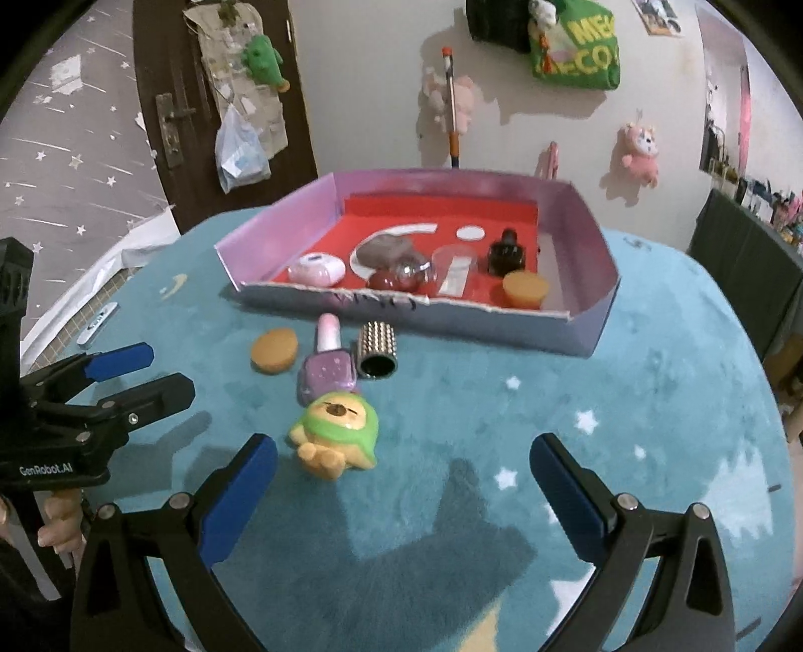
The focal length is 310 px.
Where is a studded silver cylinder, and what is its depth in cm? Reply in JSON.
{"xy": [378, 349], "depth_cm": 18.6}
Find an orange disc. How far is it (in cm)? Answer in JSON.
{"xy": [274, 350], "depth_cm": 20.7}
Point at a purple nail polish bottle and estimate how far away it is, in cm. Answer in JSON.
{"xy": [327, 366], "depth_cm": 18.5}
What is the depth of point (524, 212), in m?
0.318
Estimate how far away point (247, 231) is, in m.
0.265
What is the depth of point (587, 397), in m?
0.169
